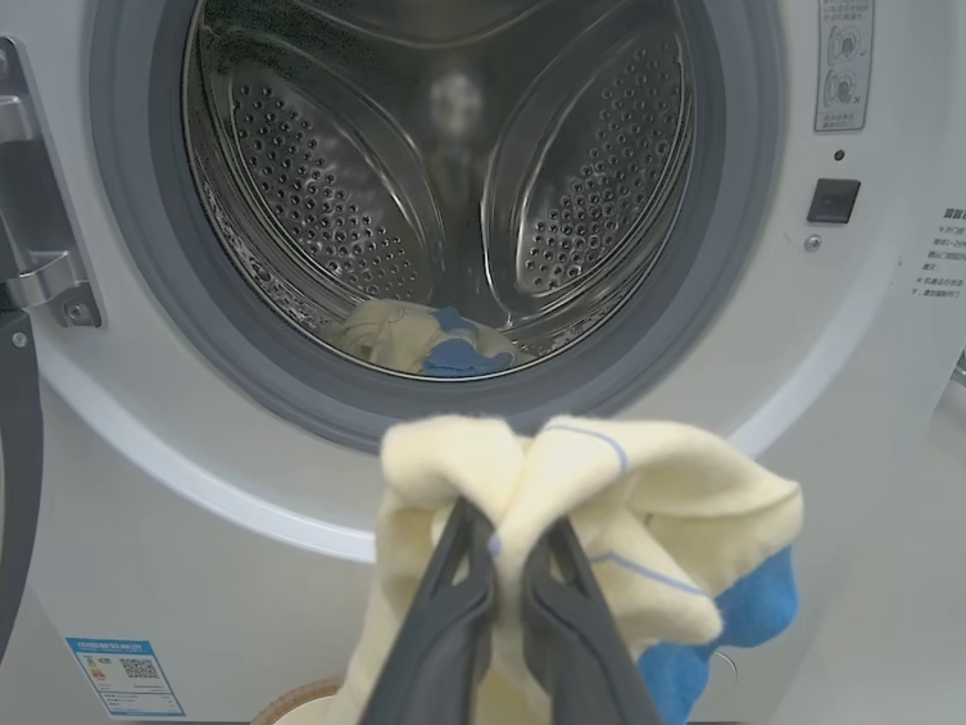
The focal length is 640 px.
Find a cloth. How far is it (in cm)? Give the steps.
Pixel: (413, 339)
Edges: (333, 328), (516, 351)
Apparent size = √((516 - 333)² + (351 - 328)²) = 184 px
Actual size ≈ 11.9 cm
Depth = focal length × actual size / apparent size = 640 × 11.9 / 184 = 41.4 cm
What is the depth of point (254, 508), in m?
0.418
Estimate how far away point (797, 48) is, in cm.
28.4
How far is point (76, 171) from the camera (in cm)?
29.7
